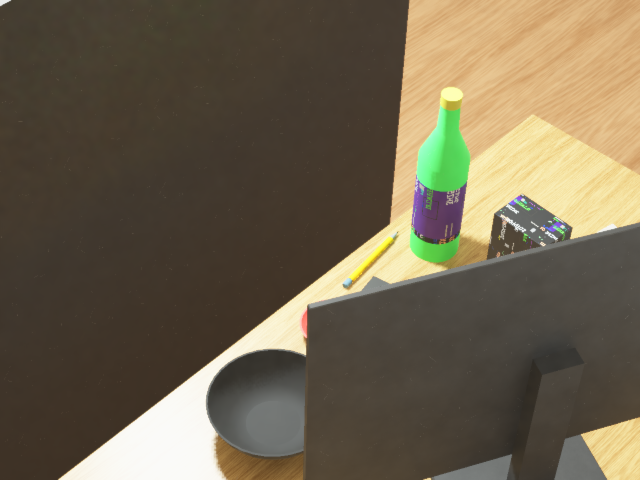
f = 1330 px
Between the surface at 425,377 and the bowl at 260,403, the lens is nearest to the surface at 425,377.
A straight line from the pen at 368,261 to the surface at 425,377 would be 0.54 m long.
Checking the surface at 403,11 against the bottle at 441,185, the one with less depth is the bottle at 441,185.
